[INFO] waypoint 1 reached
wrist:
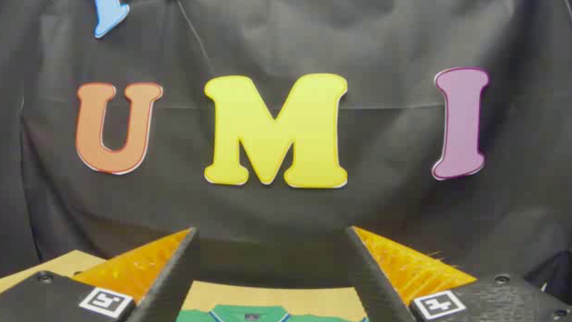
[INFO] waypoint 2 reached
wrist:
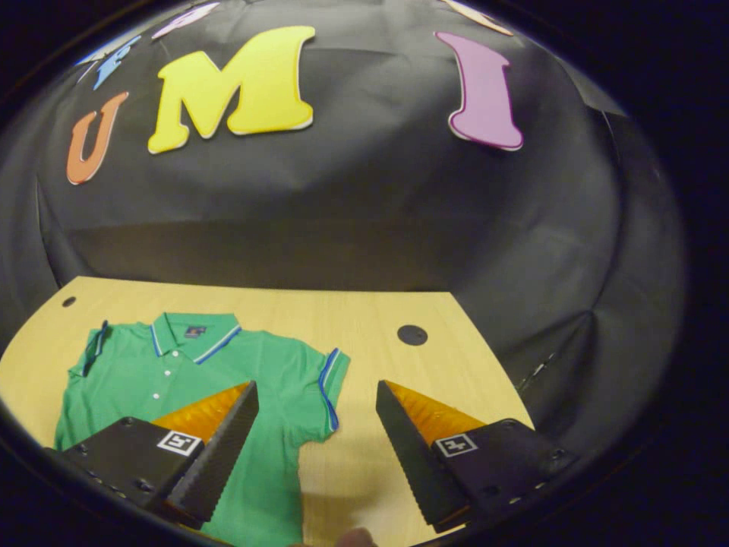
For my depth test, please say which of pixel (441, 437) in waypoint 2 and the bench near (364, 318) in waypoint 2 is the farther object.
bench near (364, 318) in waypoint 2
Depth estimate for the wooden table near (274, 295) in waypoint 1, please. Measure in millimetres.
736
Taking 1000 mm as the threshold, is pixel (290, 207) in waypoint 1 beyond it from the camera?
Nope.
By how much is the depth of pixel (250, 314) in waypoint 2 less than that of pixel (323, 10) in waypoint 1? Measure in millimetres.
336
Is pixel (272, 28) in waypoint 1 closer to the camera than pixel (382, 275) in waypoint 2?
Nope.
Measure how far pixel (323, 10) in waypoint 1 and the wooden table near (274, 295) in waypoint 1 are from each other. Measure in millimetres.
918
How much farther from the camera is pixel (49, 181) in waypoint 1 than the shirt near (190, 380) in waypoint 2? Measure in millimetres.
510
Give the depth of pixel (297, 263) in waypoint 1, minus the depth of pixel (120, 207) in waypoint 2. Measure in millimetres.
434
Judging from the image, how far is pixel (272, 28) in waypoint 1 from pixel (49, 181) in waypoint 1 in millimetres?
920
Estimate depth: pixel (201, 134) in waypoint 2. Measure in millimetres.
297
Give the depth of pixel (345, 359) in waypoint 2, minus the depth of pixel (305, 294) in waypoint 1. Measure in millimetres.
-411
